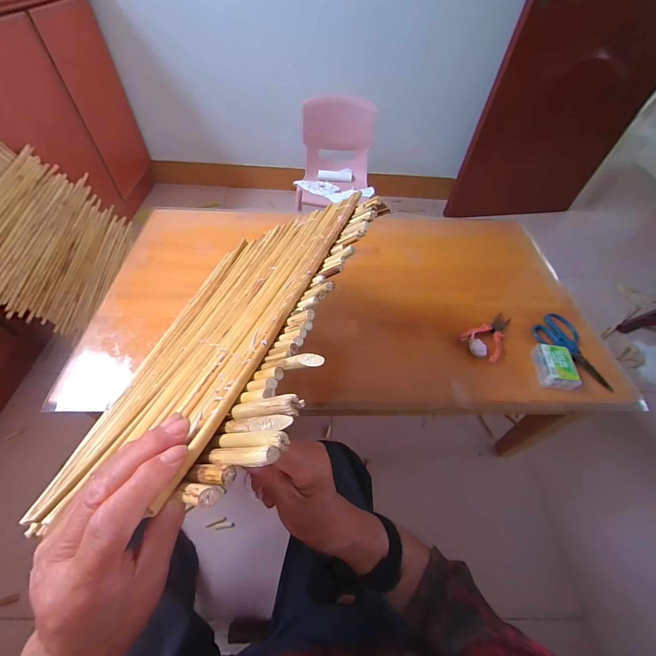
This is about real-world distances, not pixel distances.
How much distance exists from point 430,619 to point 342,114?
1.347m

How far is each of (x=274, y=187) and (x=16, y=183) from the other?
1.055 metres

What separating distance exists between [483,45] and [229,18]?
1.099 m

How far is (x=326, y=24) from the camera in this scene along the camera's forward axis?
1.347 metres

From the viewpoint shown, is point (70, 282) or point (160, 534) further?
point (70, 282)

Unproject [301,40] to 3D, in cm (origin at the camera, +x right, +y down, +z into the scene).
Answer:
(-12.3, -132.0, 139.9)

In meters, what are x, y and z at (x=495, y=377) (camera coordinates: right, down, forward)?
(0.303, 0.088, 0.549)

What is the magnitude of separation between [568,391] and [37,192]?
138.0 centimetres

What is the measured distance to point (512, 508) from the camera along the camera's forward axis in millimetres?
888

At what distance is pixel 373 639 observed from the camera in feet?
0.982

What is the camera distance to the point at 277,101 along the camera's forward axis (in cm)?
155.8

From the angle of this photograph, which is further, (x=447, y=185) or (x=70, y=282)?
(x=447, y=185)

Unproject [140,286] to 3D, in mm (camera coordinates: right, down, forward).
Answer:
(-417, -92, 678)

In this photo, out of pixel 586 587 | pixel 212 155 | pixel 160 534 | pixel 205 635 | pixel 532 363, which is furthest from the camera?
pixel 212 155

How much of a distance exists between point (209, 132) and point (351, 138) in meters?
0.941

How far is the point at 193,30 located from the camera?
1.388m

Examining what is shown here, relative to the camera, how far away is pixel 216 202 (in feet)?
4.980

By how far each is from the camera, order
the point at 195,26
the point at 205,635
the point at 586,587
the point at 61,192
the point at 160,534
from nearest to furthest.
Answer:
the point at 160,534
the point at 205,635
the point at 586,587
the point at 61,192
the point at 195,26

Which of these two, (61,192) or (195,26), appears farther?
(195,26)

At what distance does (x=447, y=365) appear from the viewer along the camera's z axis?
597 millimetres

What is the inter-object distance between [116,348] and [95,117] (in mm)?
1075

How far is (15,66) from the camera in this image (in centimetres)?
84.0

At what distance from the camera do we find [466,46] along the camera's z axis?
115.0cm
